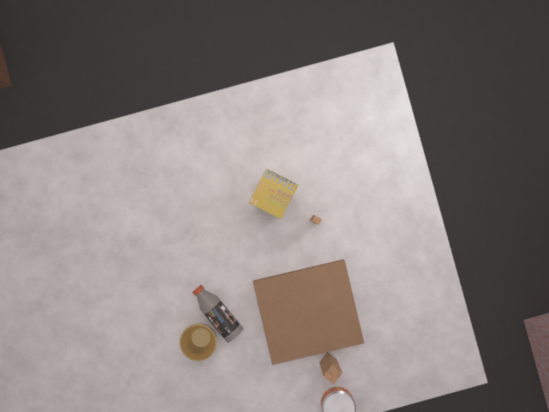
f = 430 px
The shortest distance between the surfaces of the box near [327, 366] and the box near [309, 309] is 0.4 inches.
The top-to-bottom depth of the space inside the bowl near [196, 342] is 1.6 inches.
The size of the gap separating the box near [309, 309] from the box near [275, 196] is 5.6 inches.
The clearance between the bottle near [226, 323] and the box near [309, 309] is 1.9 inches.
